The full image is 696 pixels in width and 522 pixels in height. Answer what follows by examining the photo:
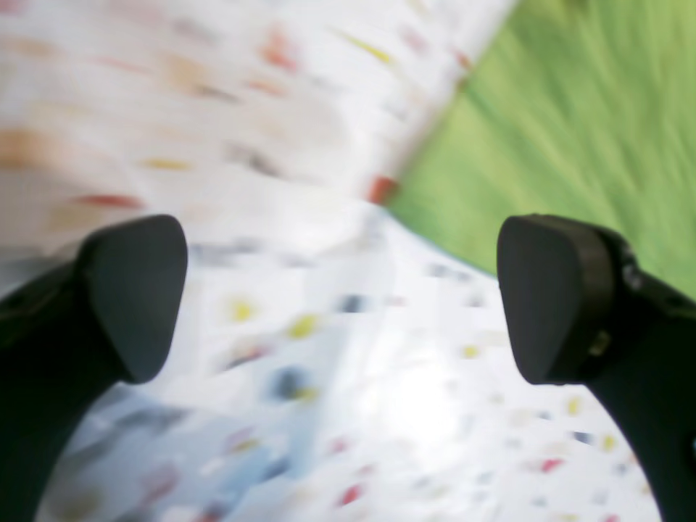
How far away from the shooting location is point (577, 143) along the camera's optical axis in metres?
0.19

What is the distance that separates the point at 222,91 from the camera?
0.14m

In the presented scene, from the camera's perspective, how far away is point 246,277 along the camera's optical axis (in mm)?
143

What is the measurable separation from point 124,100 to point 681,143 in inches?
10.77

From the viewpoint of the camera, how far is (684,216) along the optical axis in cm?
22.2

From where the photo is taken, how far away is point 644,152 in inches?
8.14

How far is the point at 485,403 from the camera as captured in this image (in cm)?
18.5

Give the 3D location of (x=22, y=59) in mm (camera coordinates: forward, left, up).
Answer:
(118, 98, 61)

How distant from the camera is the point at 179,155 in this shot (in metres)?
0.13

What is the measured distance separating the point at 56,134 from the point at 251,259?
0.232 ft

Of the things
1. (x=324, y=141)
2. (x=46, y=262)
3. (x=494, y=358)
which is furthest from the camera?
(x=494, y=358)

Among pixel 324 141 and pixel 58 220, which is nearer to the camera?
pixel 58 220

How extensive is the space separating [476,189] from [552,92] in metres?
0.06

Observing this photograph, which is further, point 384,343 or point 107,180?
point 384,343

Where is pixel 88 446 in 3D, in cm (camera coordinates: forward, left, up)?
(13.0, 8.7, -6.2)

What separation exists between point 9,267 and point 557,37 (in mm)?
235

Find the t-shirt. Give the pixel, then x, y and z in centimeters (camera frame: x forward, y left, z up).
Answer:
[639,146], at (20.6, -15.3, 6.0)

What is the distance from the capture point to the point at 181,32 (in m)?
0.13
